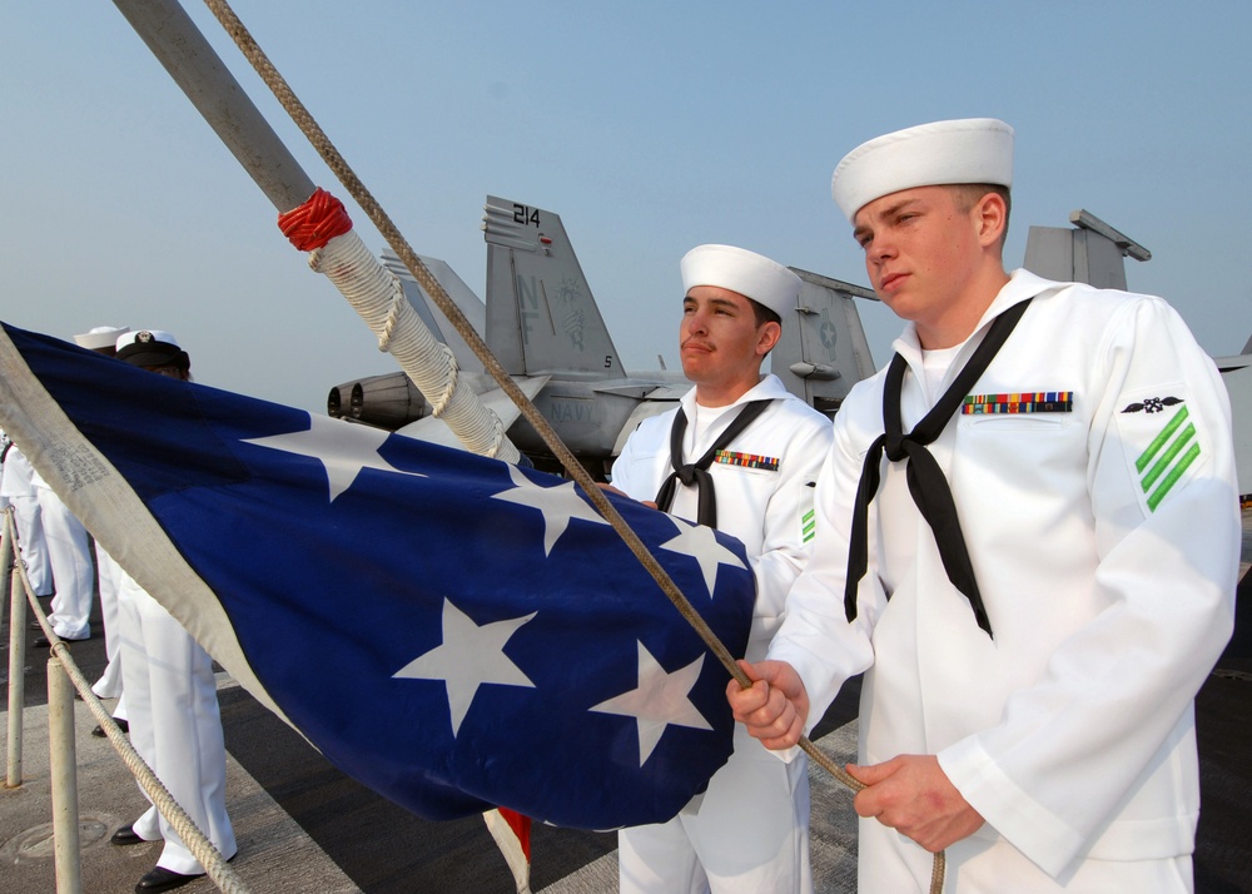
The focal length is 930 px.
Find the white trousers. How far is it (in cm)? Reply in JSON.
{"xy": [173, 724], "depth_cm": 243.1}
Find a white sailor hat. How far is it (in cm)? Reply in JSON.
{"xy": [924, 160], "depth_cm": 135.4}
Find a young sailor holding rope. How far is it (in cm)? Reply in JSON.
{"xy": [1009, 551], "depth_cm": 122.6}
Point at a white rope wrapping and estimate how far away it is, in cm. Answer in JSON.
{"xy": [410, 343], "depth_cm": 148.2}
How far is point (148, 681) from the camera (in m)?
2.54
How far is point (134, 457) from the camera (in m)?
1.23
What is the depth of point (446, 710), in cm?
137.9
